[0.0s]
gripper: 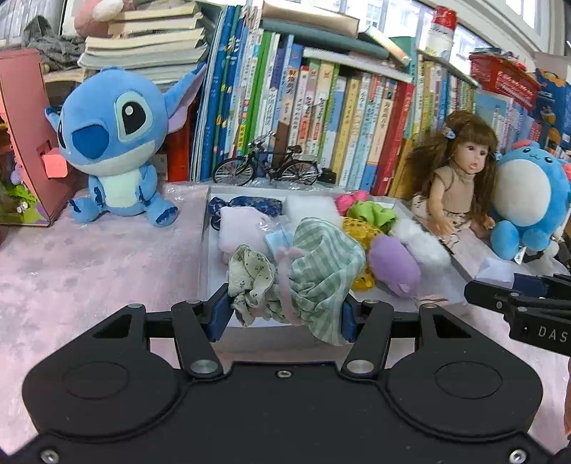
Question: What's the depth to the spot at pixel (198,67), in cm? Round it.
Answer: 28 cm.

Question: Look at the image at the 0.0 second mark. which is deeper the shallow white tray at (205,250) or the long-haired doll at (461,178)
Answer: The long-haired doll.

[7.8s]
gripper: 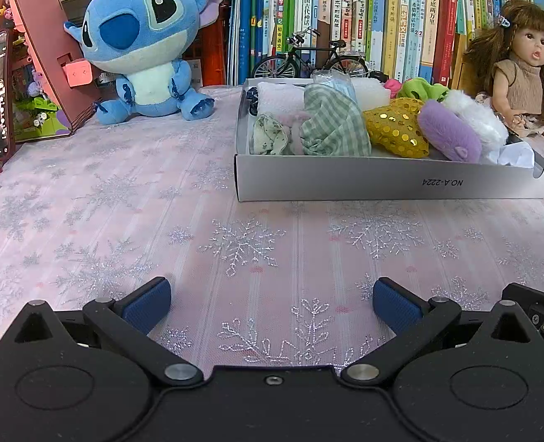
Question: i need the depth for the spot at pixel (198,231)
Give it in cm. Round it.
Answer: 19 cm.

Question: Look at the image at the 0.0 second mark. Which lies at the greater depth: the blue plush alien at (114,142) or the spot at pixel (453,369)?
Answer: The blue plush alien at (114,142).

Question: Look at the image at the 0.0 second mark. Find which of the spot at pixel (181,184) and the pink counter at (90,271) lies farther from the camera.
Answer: The spot at pixel (181,184).

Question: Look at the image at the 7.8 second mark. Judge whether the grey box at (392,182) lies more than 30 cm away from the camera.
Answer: Nope.

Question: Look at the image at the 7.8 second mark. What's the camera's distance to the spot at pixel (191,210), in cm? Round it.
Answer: 21 cm.

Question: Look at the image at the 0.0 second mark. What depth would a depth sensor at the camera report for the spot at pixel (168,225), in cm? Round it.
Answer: 31 cm.

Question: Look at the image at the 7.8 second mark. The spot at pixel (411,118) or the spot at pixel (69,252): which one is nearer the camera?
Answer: The spot at pixel (69,252).

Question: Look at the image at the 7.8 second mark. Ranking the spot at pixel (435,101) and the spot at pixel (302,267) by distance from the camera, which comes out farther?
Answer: The spot at pixel (435,101).

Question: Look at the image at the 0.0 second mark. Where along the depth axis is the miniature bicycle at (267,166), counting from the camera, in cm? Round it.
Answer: 44 cm.

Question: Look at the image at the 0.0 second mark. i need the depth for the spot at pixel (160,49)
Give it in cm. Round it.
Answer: 28 cm.

